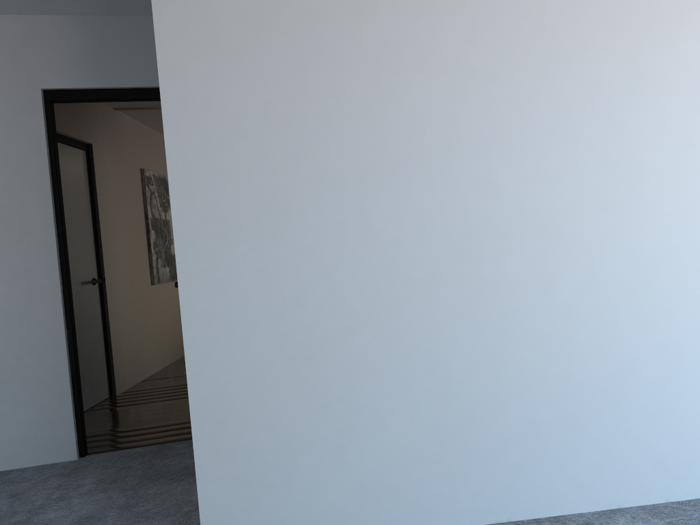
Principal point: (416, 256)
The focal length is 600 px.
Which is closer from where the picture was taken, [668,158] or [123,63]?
[668,158]

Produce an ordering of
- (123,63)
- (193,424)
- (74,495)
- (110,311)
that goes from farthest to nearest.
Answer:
(110,311) → (123,63) → (74,495) → (193,424)

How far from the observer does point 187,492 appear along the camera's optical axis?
9.14 feet

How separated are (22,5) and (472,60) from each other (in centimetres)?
259

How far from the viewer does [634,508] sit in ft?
7.43

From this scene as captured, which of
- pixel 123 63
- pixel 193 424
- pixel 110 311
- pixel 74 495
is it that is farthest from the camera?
pixel 110 311

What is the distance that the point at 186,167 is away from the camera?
2.13 meters

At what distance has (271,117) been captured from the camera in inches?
84.6

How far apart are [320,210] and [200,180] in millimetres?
432

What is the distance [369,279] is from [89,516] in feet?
5.52

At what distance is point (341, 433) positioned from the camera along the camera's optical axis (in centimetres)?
219

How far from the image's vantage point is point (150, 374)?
5782 millimetres

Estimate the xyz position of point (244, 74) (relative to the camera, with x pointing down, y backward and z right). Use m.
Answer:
(-0.64, -2.14, -0.61)

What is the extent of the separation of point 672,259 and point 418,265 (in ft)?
3.17

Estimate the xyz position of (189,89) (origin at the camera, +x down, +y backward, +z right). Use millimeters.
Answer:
(-590, -2121, -798)

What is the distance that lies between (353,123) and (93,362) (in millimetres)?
3711

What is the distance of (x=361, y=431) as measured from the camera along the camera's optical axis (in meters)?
2.19

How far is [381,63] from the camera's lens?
2176 mm

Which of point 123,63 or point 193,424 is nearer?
point 193,424

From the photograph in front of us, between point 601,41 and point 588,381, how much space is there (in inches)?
50.2

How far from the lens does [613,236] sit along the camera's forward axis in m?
2.26

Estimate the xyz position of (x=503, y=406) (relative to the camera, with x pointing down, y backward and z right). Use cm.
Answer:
(56, -223, 32)

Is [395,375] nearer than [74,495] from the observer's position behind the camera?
Yes
